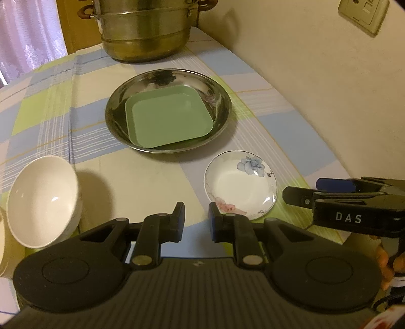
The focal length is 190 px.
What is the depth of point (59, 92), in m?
0.359
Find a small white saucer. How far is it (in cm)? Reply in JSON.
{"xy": [240, 184], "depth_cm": 27.1}
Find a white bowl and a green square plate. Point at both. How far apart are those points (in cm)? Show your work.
White bowl: at (42, 199), depth ≈ 19.7 cm
Green square plate: at (169, 116), depth ≈ 32.7 cm
Gap in the image plane ≈ 21.5 cm
Depth gap = 32.7 - 19.7 = 13.0 cm
Total distance = √(gap in the image plane² + depth gap²) = √(21.5² + 13.0²) = 25.1 cm
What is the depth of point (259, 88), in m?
0.412
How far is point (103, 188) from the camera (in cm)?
24.8
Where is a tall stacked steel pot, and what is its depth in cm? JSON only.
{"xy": [144, 30], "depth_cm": 34.9}
